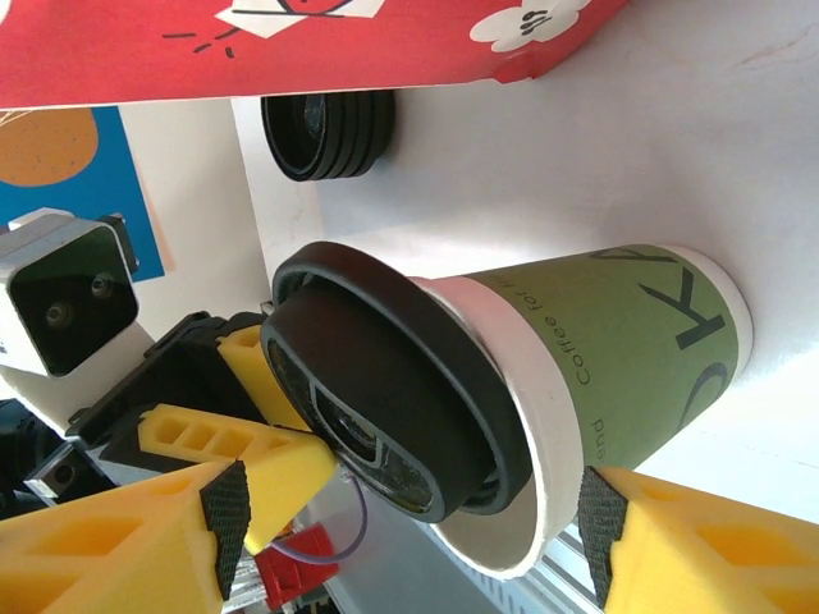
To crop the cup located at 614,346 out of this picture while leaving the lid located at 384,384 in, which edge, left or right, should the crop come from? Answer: Right
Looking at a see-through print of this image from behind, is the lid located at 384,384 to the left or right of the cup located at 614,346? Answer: Right
